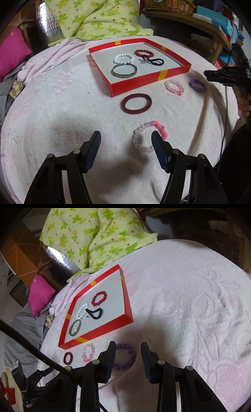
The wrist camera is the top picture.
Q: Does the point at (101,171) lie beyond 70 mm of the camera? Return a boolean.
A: True
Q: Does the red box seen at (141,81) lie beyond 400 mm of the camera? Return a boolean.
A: False
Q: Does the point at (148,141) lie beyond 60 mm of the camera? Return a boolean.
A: True
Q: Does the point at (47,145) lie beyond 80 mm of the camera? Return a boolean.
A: True
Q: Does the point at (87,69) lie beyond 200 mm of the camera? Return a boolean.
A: True
